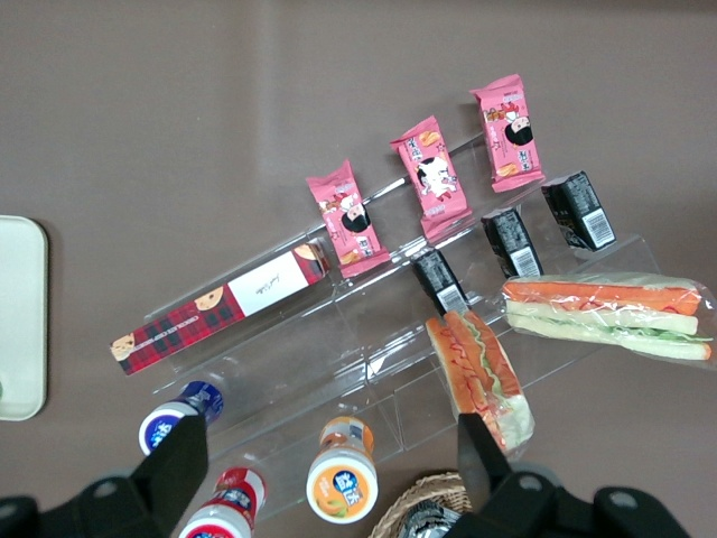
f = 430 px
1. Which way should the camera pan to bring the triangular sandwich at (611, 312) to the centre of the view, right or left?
right
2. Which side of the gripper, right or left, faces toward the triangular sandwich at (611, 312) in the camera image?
right
